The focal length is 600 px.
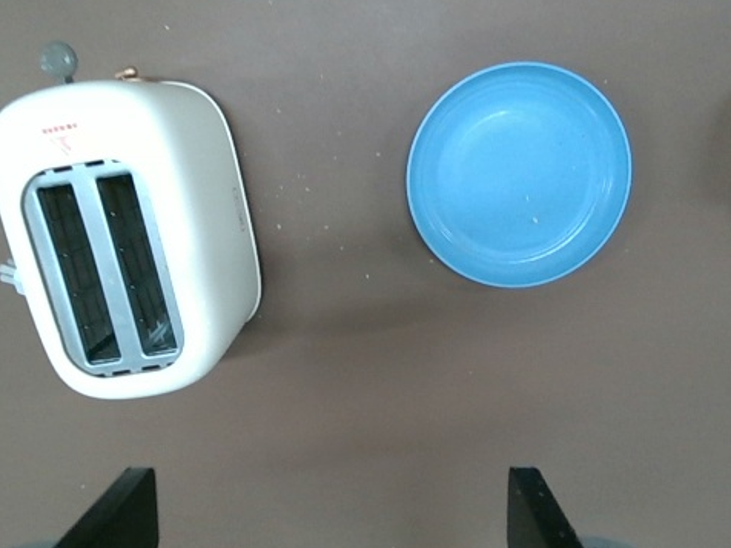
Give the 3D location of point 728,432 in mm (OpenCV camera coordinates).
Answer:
(374, 163, 610)

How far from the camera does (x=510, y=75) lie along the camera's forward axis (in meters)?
0.51

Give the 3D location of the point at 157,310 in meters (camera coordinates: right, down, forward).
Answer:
(-0.157, 0.028, 0.452)

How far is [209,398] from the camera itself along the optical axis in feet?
2.00

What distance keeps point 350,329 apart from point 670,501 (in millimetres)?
390

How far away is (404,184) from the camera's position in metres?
0.55

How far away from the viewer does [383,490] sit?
63.6 centimetres

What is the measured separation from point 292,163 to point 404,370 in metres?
0.23

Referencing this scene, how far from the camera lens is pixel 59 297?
0.42 meters

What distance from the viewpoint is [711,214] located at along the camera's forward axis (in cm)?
54.9

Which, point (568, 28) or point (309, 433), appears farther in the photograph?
point (309, 433)

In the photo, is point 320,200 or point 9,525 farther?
point 9,525

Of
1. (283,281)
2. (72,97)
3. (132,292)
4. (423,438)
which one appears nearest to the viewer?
(72,97)

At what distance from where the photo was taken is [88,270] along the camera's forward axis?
0.45 m

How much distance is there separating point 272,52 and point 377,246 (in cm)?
19.7

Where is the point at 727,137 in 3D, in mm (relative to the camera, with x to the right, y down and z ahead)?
(329, -124, 530)

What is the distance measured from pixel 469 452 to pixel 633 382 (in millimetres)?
180

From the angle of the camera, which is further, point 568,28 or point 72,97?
point 568,28

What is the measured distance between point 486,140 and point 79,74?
36.8cm

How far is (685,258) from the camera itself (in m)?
0.56

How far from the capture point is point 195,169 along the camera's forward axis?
1.374 ft

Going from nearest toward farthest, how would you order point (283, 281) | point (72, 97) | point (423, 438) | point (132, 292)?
point (72, 97), point (132, 292), point (283, 281), point (423, 438)

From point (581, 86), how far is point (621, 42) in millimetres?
57
